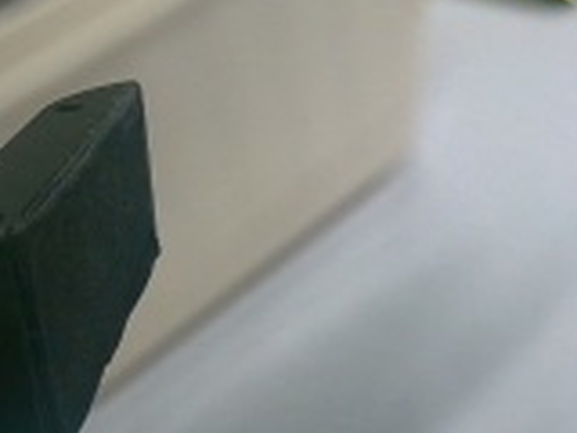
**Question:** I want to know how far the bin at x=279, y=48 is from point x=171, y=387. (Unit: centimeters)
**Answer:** 8 centimeters

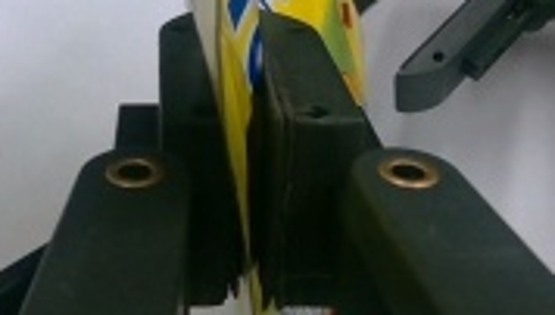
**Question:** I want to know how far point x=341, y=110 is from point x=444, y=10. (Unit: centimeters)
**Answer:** 27 centimeters

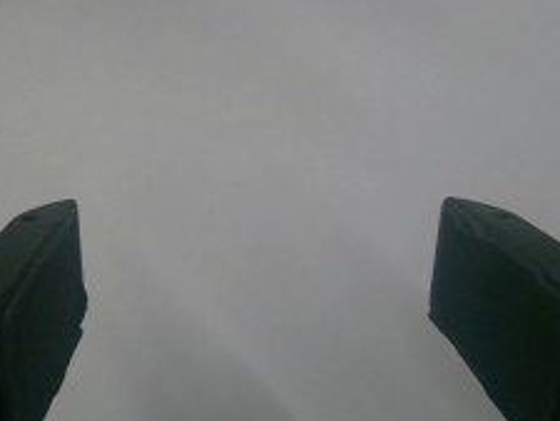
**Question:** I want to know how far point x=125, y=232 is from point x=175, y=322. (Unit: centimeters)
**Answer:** 4 centimeters

